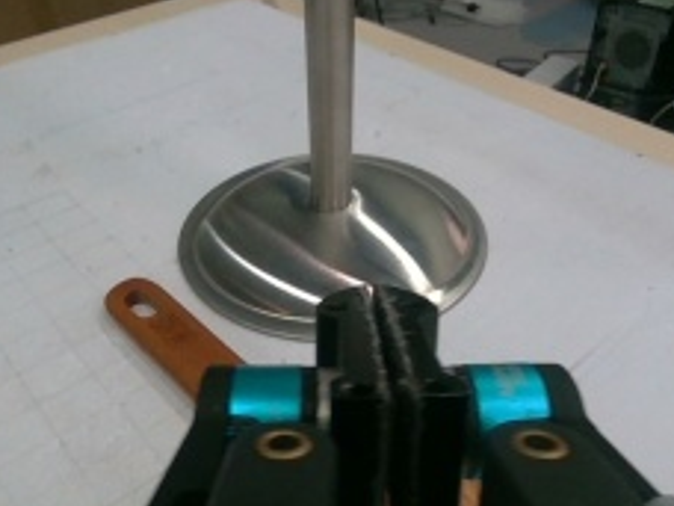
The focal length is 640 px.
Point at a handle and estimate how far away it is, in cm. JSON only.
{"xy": [161, 321], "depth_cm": 26.7}
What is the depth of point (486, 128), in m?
0.389
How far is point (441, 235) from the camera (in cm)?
30.3
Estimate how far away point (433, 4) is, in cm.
254.8
